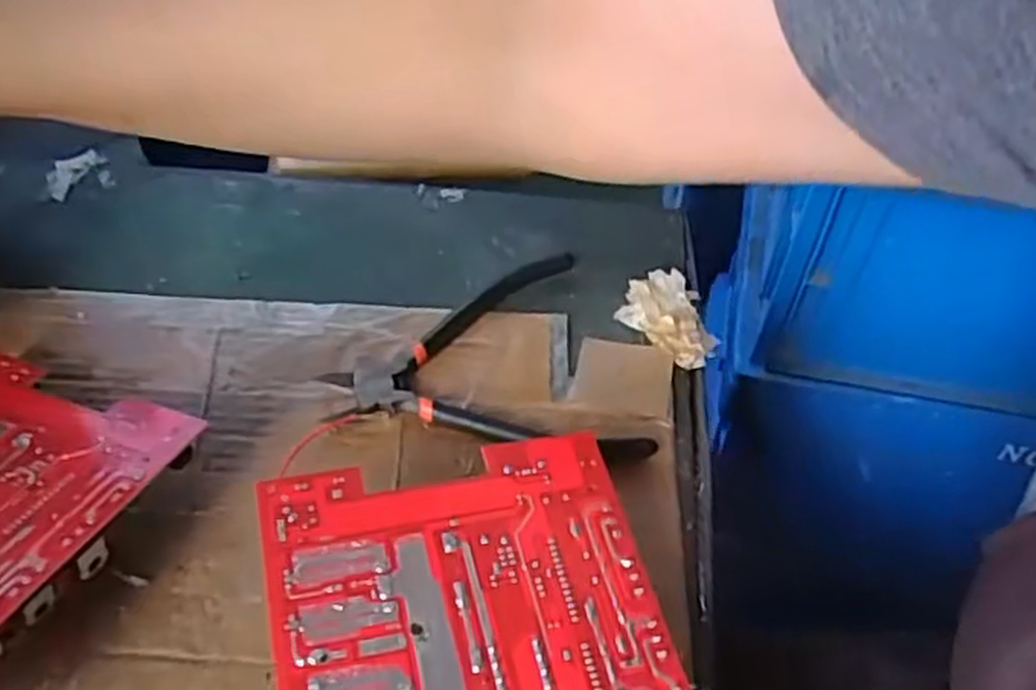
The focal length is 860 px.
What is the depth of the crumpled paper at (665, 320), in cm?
42.0
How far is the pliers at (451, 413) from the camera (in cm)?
39.9
